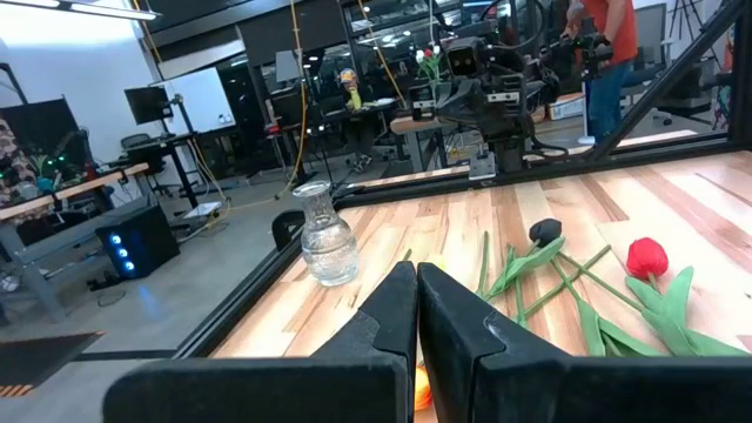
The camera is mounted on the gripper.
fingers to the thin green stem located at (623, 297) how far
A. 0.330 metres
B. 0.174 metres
A.
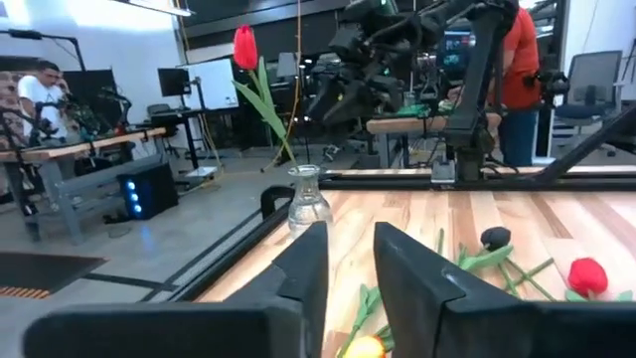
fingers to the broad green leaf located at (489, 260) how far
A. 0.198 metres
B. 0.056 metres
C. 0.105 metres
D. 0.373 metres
D.
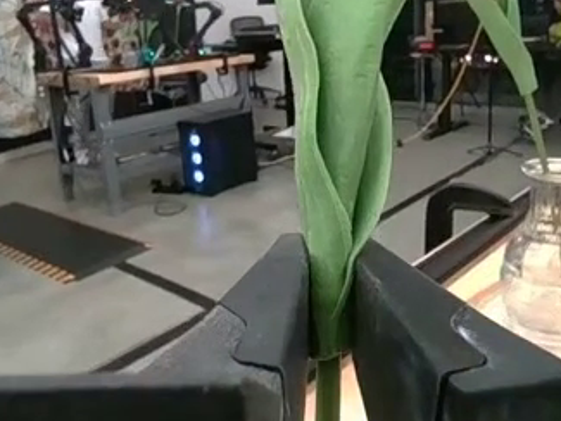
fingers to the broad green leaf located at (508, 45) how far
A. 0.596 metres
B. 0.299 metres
B.
